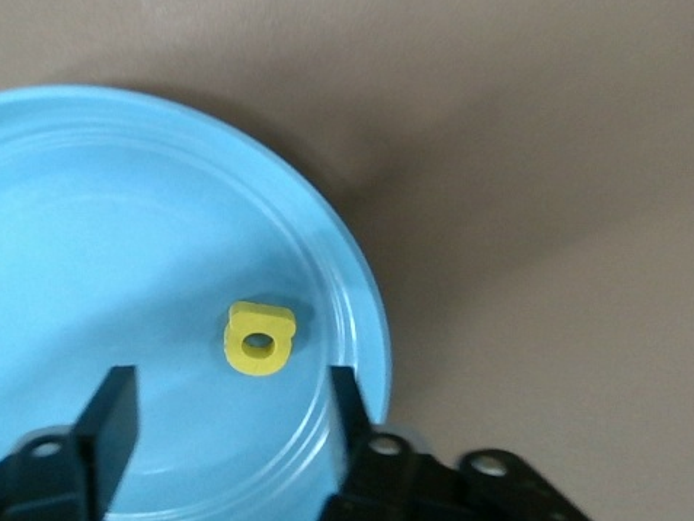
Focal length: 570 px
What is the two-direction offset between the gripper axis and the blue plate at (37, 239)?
In the gripper's own frame, pointing the fingers straight at the blue plate at (37, 239) calls for a shift of 6.9 centimetres to the left and 3.9 centimetres up.
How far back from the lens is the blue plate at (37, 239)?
The blue plate at (37, 239) sits about 19.4 centimetres away.
